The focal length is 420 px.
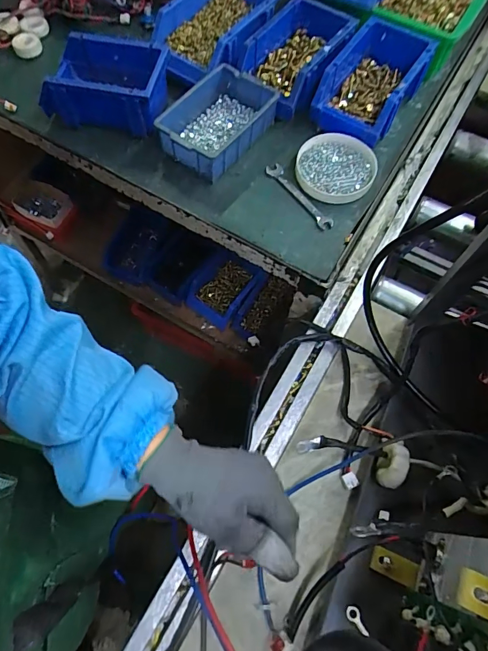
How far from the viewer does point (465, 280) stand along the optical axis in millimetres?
420

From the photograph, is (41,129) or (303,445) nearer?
(303,445)

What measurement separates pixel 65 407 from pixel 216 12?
25.98 inches

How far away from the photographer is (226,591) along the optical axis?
39.9cm

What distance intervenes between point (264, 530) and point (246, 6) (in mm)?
728

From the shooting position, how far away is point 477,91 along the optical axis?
2.157 ft

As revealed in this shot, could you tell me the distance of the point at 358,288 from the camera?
0.530 m

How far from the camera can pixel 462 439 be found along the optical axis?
43.4cm

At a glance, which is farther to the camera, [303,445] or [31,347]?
[303,445]

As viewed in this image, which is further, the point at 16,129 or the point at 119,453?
the point at 16,129

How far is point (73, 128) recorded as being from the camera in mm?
583

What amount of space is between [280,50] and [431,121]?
255mm

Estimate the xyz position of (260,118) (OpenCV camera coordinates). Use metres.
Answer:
(0.022, -0.288, 0.576)

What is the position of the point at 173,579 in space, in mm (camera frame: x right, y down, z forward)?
(-66, 238, 399)

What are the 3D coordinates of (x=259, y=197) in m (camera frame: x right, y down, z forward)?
(0.020, -0.172, 0.561)

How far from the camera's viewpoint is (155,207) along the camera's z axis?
0.568m

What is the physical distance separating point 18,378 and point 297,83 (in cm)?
52.3

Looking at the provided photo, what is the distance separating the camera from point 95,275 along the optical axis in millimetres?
971

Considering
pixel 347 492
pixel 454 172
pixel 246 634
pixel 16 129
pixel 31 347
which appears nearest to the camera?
pixel 31 347

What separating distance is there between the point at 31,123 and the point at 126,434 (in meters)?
0.495

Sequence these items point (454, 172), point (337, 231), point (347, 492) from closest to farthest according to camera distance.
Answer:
1. point (347, 492)
2. point (337, 231)
3. point (454, 172)

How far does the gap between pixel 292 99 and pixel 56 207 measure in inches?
25.88

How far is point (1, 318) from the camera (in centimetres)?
29.3
